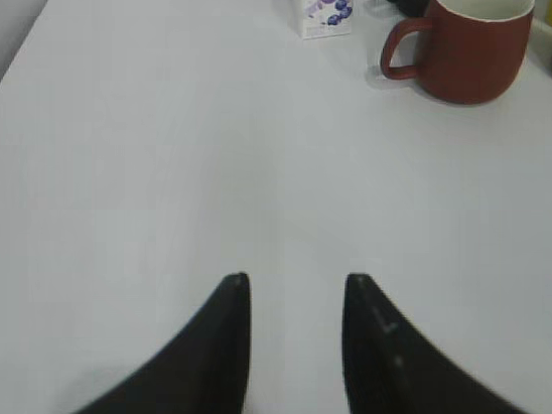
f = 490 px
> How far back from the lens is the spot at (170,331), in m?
Its depth is about 0.306 m.
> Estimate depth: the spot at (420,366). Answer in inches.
Around 3.1 in.
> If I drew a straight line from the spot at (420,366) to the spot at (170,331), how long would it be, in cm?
~24.7 cm
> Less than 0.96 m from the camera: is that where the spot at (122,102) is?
yes
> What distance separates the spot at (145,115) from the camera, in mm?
The spot at (145,115) sits about 430 mm away.
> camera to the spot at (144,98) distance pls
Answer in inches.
17.5 in, roughly.
